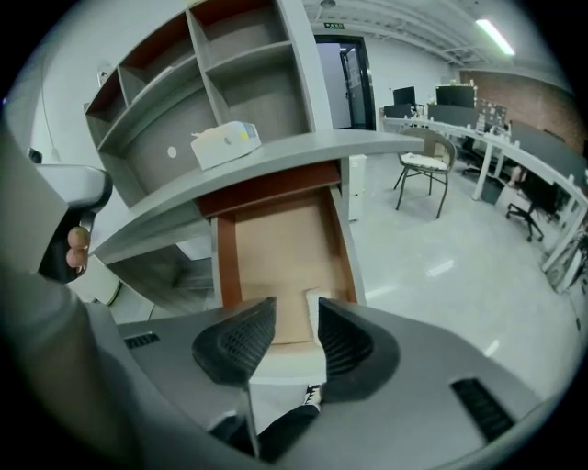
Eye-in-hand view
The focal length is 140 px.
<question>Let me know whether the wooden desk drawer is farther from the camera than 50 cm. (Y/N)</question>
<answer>N</answer>
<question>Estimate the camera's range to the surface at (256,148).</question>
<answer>approx. 23.5 cm</answer>
